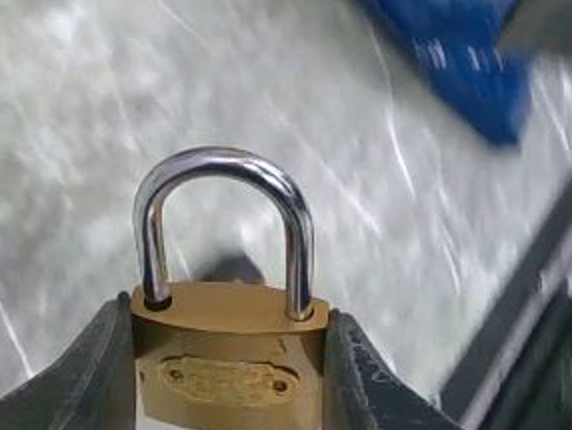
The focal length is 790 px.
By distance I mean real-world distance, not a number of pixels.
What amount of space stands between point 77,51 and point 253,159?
7.86 inches

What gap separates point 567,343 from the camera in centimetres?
44.7

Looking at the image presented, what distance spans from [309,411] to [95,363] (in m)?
0.052

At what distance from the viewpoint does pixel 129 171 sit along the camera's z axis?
0.315 m

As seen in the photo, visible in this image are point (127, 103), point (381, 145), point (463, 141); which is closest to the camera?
point (127, 103)

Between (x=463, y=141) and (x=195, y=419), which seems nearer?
(x=195, y=419)

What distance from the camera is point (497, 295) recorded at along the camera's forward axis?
0.434 metres

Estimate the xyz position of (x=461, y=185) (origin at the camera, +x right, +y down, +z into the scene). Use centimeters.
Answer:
(9.6, -1.6, 43.2)

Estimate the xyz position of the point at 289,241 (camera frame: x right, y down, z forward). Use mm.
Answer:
(0, 5, 138)

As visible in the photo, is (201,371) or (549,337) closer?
(201,371)

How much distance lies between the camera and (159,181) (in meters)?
0.138

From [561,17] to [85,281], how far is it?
0.669ft

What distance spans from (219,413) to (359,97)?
0.898 feet

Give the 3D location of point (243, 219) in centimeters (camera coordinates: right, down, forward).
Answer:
(-1.9, 0.2, 34.3)

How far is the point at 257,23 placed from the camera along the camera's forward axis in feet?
1.209

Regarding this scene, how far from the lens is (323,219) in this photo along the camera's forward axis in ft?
1.216

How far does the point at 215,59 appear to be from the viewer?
1.150 ft

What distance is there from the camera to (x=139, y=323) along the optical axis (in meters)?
0.141

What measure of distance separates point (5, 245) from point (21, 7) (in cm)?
9.3

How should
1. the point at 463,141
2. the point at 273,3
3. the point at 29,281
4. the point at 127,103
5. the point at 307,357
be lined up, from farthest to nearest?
the point at 463,141, the point at 273,3, the point at 127,103, the point at 29,281, the point at 307,357

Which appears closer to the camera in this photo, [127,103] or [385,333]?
[127,103]

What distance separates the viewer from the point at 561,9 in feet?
0.493

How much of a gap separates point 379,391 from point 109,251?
219 millimetres
